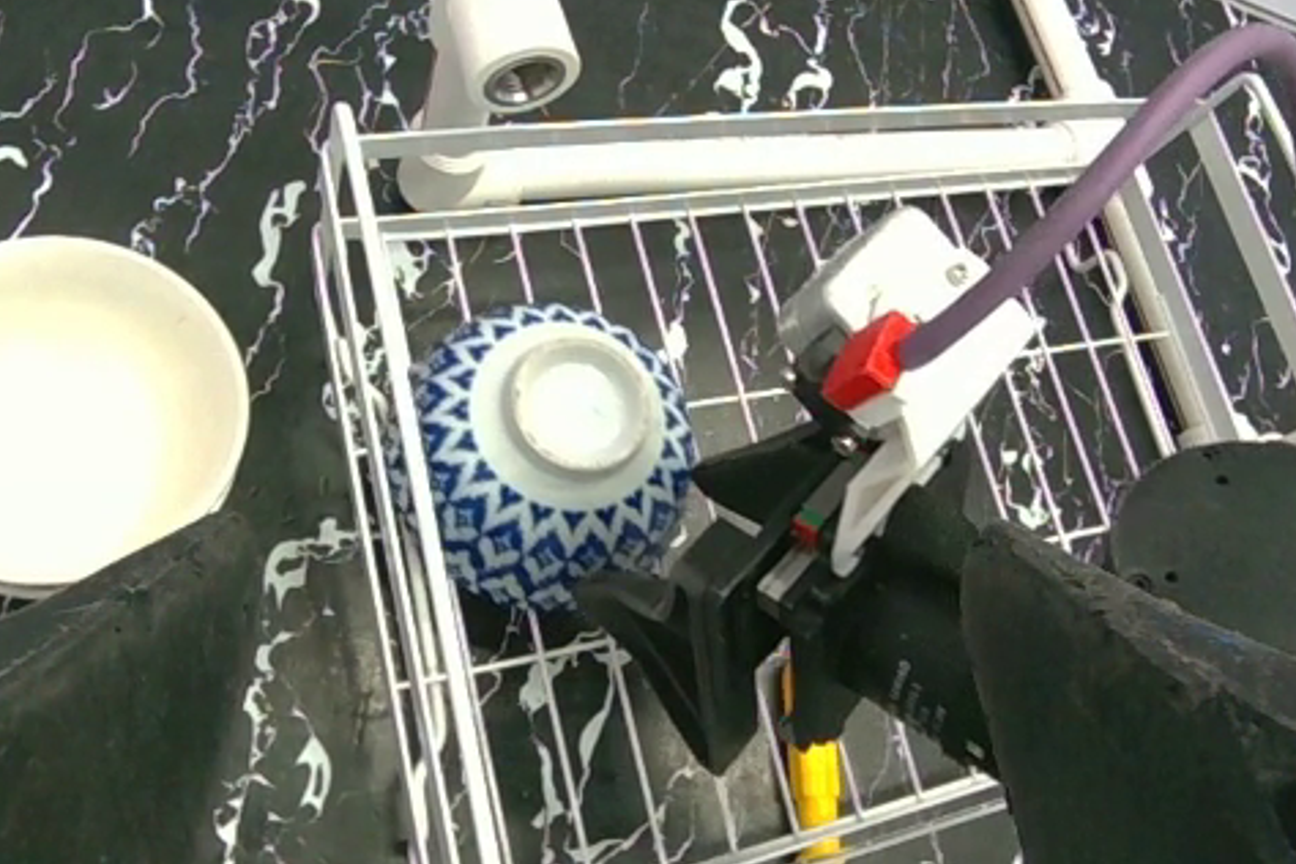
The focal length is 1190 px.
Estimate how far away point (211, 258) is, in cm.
48.0
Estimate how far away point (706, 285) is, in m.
0.548
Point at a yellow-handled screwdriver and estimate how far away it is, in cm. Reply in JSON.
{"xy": [813, 783], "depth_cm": 46.4}
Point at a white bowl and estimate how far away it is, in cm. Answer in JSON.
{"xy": [47, 365], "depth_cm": 40.4}
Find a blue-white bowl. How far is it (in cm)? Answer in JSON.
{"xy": [548, 395], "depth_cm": 39.5}
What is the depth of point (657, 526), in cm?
40.2
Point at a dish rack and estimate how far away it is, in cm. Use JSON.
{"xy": [578, 832], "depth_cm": 44.1}
